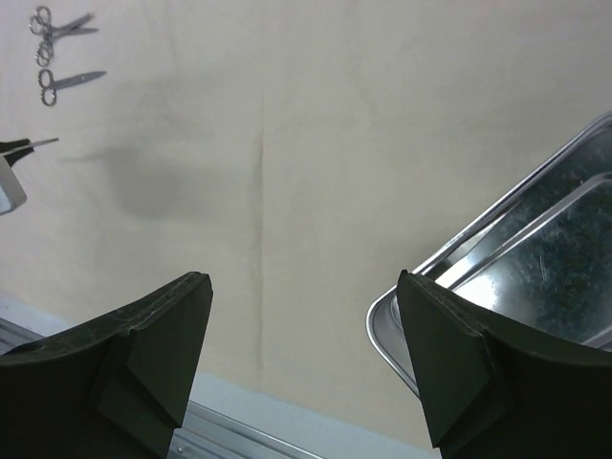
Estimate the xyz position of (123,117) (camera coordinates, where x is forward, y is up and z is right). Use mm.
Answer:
(451, 134, -217)

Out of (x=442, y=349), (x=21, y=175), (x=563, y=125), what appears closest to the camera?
(x=442, y=349)

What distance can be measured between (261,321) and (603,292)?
297 millimetres

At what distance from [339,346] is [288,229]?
0.407ft

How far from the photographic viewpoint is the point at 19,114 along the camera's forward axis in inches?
21.68

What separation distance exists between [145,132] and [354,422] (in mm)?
390

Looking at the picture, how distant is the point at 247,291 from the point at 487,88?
290 mm

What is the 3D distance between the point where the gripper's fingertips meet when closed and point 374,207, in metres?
0.19

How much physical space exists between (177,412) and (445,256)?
0.798 feet

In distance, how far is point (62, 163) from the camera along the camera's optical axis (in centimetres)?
52.3

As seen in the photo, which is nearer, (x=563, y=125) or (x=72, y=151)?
(x=563, y=125)

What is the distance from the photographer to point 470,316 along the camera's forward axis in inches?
3.67

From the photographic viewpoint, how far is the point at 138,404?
0.09 metres

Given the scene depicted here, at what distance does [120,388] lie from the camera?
3.11 inches

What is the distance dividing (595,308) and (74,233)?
60.4 cm

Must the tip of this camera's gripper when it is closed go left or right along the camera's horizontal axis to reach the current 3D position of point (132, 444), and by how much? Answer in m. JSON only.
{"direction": "left", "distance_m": 0.036}

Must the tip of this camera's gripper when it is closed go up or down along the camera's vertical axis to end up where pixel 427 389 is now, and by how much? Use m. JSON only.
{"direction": "down", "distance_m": 0.031}

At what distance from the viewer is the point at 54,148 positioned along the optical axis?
525 mm

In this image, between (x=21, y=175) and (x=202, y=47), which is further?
(x=21, y=175)

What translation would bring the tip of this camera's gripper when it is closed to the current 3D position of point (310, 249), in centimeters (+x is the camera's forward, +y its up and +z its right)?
(21.1, -0.1, 0.9)

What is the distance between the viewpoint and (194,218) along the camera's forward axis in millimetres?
423

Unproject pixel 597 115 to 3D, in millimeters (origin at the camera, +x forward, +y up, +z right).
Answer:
(244, 74, 192)

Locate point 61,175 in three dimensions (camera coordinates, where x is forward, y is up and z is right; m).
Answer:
(0.529, 0.075, -0.344)

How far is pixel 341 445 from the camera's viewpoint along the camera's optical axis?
15.07 inches

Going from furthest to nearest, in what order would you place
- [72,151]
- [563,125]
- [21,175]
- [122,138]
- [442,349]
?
[21,175], [72,151], [122,138], [563,125], [442,349]

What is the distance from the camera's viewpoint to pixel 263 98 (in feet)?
1.17

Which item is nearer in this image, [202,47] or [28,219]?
[202,47]
